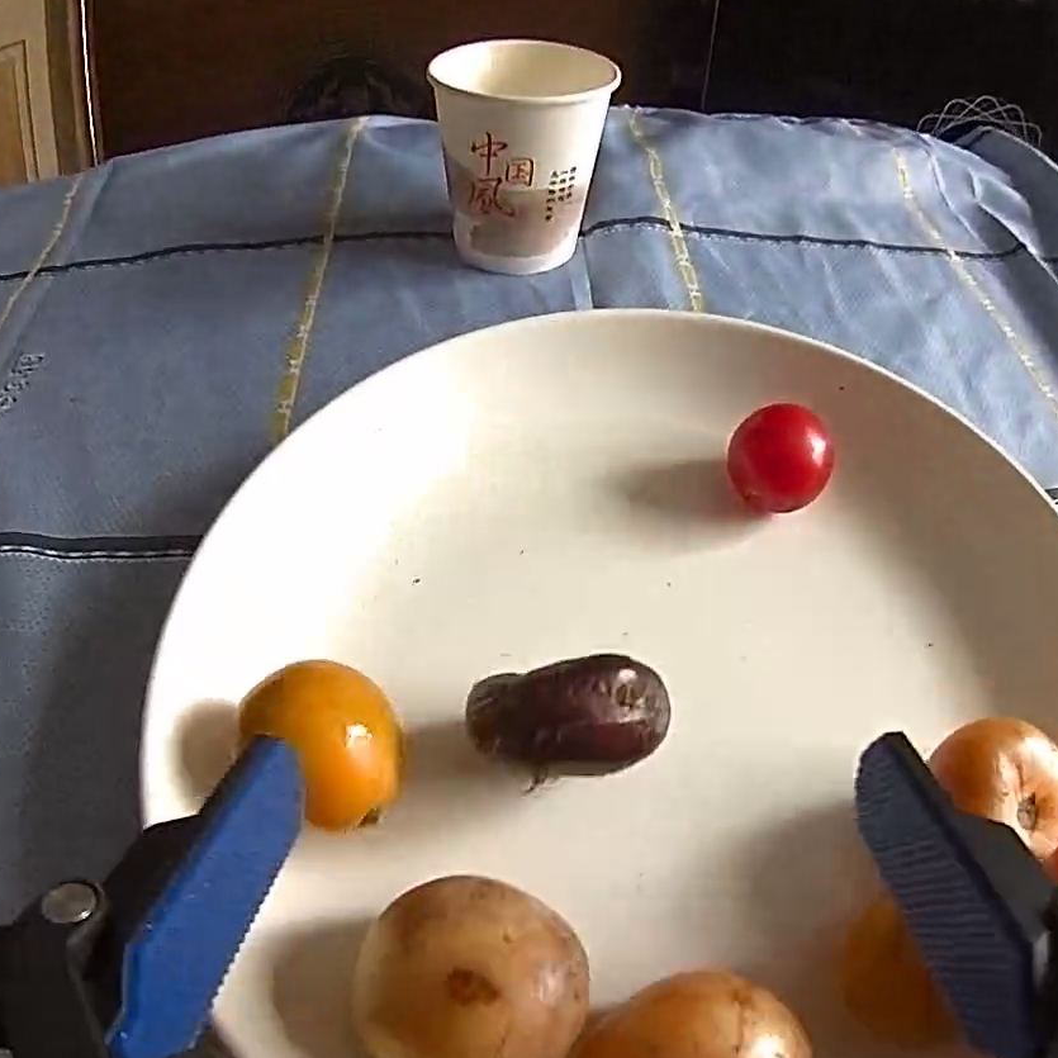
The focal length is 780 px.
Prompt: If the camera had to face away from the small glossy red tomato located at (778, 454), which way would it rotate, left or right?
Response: left

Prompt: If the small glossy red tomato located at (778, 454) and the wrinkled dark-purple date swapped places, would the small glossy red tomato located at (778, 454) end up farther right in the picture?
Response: no

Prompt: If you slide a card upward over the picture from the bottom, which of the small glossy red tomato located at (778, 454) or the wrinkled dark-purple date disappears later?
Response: the small glossy red tomato

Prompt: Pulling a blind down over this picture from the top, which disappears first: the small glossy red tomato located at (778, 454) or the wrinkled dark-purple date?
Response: the small glossy red tomato

